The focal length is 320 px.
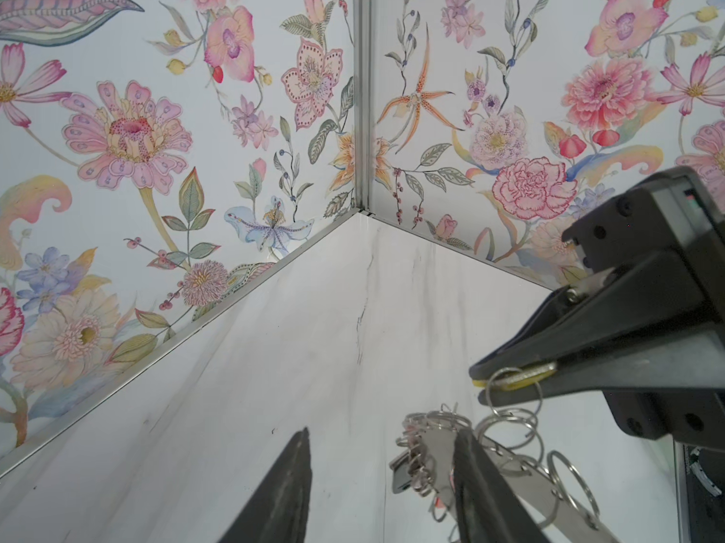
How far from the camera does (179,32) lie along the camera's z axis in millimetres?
457

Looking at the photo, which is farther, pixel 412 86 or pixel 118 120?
pixel 412 86

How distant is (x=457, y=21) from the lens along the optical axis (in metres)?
0.593

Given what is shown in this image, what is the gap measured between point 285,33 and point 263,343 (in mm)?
511

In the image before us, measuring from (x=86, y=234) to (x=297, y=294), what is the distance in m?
0.323

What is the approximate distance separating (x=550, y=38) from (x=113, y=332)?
84.1cm

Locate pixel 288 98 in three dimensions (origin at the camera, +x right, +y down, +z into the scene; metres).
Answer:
(-0.142, -0.316, 0.636)

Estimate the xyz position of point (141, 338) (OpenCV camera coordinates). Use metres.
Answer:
(-0.367, 0.104, 0.567)

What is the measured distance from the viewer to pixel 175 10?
0.443m

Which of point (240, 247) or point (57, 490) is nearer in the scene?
point (57, 490)

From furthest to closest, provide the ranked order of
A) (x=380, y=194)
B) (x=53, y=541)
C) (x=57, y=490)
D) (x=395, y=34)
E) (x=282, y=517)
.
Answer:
(x=380, y=194) > (x=395, y=34) > (x=57, y=490) > (x=53, y=541) > (x=282, y=517)

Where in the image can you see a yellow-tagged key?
(520, 377)

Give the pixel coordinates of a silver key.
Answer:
(406, 472)

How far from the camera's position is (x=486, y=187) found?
2.348 ft

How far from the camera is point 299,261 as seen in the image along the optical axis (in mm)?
729

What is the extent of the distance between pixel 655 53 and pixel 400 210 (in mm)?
577

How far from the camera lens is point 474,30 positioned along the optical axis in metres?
0.584

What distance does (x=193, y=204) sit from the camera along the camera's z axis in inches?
22.38

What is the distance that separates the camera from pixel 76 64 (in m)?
0.391
